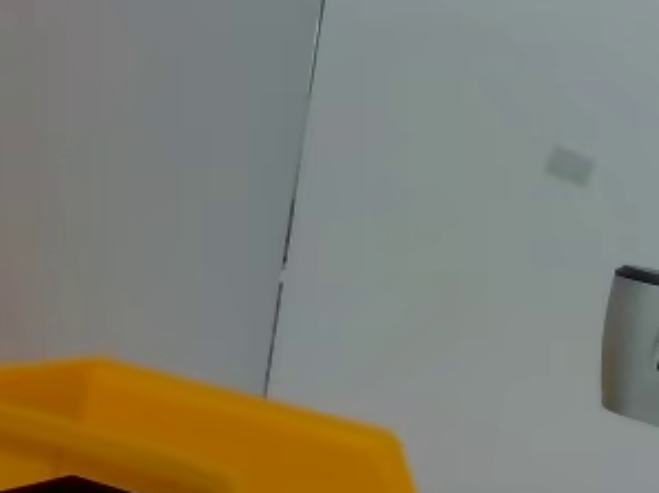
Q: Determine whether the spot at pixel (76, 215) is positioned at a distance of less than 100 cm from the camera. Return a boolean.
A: true
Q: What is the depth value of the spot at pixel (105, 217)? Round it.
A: In this image, the depth of the spot at pixel (105, 217) is roughly 76 cm.
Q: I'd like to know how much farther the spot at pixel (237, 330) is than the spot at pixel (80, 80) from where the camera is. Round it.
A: The depth of the spot at pixel (237, 330) exceeds that of the spot at pixel (80, 80) by 21 cm.
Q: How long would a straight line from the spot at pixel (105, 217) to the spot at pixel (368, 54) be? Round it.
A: The Euclidean distance from the spot at pixel (105, 217) to the spot at pixel (368, 54) measures 28 cm.
